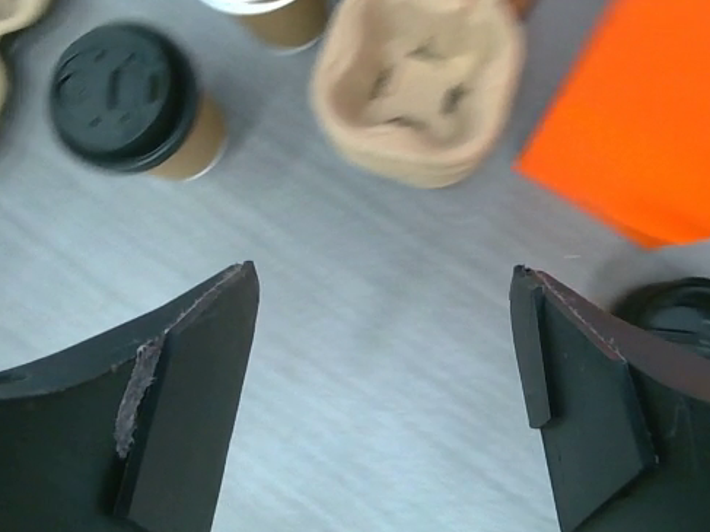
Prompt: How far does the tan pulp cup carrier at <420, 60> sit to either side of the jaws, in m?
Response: right by 0.017 metres

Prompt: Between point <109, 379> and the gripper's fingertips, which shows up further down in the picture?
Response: point <109, 379>

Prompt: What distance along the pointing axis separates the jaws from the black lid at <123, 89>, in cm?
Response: 17.1 centimetres

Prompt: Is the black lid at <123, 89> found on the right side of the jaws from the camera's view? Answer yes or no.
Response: no

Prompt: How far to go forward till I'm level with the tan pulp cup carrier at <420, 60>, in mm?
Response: 218 millimetres

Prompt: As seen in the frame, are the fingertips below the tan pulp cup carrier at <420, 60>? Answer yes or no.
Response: yes

